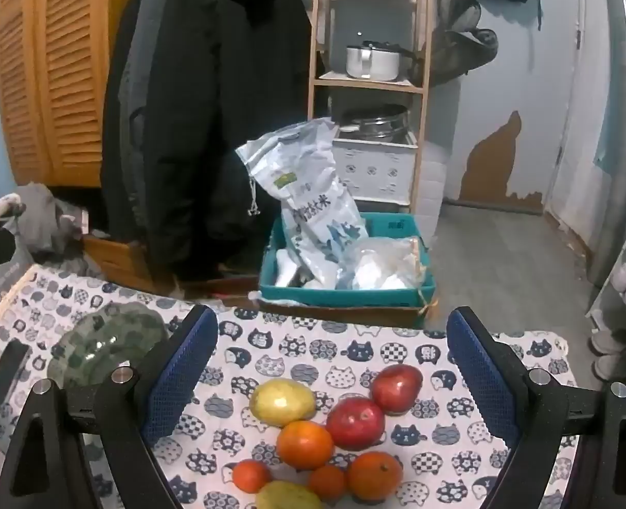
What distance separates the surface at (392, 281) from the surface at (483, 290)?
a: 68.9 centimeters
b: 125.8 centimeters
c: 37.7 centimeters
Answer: a
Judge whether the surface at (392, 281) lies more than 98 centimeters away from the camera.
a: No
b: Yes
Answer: a
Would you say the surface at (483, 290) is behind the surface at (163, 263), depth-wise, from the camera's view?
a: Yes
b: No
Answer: a
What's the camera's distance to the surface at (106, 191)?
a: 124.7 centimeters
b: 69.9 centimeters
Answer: b
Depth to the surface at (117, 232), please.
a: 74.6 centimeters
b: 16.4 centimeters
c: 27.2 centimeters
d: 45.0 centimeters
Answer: a
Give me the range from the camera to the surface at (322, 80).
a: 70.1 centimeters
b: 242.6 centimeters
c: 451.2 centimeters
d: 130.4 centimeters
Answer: a
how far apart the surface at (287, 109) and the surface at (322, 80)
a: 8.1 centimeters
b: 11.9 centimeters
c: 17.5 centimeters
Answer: b
